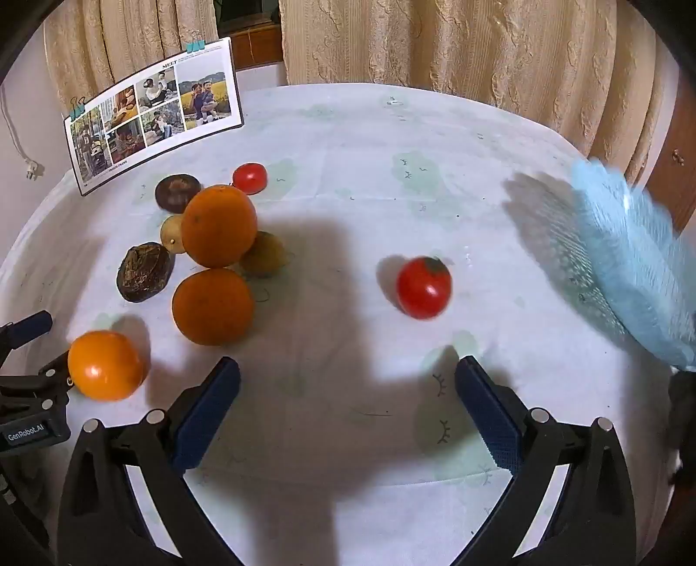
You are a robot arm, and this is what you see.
Query: To line the large orange at 218,220 up vertically with the red tomato at 424,281 in the picture, must the large orange at 218,220 slide to the right?
Result: yes
Query: If the large orange at 218,220 were moved halfway toward the red tomato at 424,281, would it then be right of the red tomato at 424,281 in the camera's view?
Result: no
